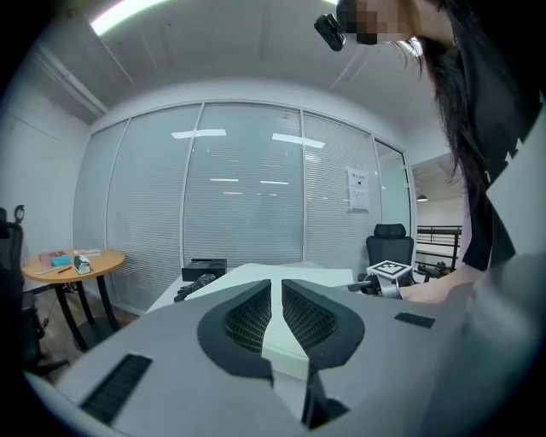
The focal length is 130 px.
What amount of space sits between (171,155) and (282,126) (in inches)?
42.69

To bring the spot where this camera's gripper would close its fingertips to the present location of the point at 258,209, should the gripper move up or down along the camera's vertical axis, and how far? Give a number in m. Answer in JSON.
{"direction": "up", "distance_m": 0.121}

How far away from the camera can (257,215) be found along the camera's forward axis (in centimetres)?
105.2

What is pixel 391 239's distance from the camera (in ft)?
3.40

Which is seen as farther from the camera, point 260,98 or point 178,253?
point 260,98

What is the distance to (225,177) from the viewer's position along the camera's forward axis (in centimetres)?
101.7

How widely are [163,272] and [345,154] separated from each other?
2.15 metres

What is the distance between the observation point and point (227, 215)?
1012mm

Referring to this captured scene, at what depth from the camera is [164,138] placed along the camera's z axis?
91.5cm

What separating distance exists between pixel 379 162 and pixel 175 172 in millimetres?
2274

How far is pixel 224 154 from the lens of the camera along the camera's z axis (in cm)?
101.9

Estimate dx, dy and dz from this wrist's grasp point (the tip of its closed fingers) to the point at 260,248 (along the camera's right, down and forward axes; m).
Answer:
(-0.116, 0.204, 0.939)

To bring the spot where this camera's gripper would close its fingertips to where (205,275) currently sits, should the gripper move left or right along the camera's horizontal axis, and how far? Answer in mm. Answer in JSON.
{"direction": "left", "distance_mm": 354}

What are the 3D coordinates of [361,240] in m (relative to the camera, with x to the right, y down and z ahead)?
(0.945, 0.244, 1.229)

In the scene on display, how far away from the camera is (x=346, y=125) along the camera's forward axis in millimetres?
1255

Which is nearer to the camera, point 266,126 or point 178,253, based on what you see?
point 178,253

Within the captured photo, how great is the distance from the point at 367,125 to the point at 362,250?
5.479 ft

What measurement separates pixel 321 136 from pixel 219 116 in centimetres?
104.8

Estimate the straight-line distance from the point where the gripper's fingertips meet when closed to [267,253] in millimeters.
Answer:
979

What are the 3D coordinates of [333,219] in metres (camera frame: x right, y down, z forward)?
(0.579, 0.020, 1.173)

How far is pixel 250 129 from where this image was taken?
3.485 feet

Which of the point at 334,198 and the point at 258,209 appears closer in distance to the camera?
the point at 258,209

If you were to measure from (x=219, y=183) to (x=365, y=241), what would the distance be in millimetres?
1576

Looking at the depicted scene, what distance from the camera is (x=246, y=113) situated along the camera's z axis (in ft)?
3.48

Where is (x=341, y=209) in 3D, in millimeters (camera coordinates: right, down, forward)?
(673, -81, 1192)
